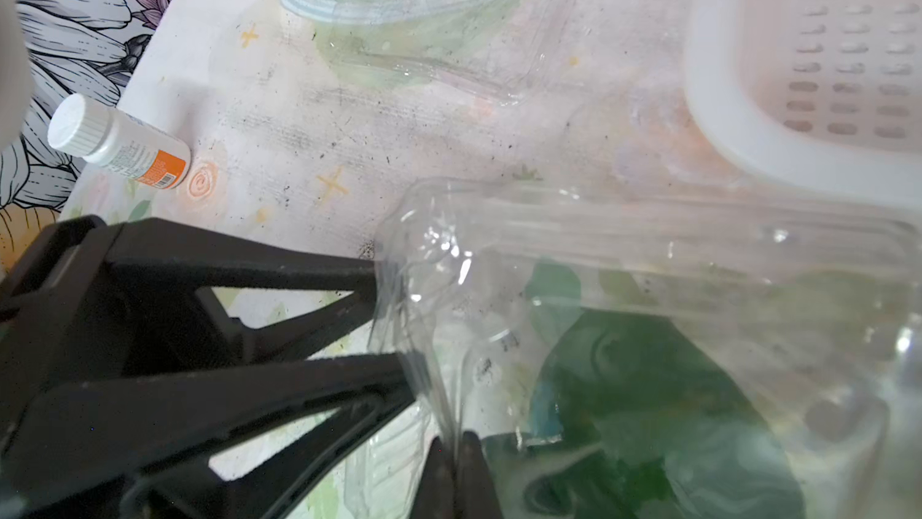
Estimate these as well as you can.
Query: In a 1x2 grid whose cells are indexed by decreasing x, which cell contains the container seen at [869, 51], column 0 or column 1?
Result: Column 0.
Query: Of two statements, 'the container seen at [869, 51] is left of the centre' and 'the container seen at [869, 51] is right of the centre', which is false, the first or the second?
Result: The first.
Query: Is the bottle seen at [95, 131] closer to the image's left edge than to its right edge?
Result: Yes.
